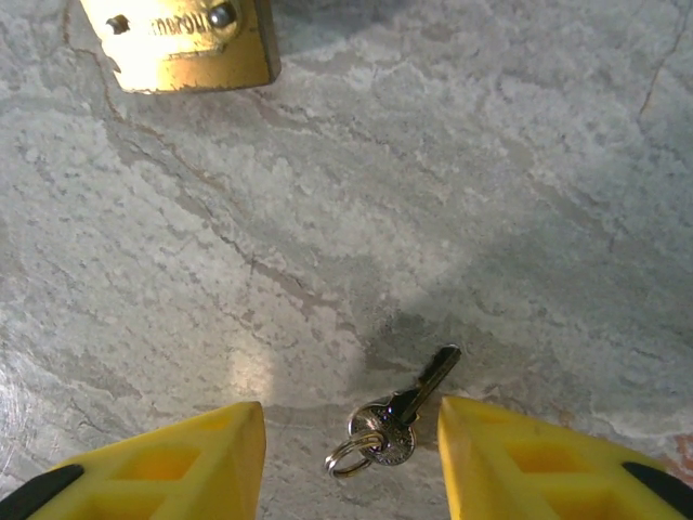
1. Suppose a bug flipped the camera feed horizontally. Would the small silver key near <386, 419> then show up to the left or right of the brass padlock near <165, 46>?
left
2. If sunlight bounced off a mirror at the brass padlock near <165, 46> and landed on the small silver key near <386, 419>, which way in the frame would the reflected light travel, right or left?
right
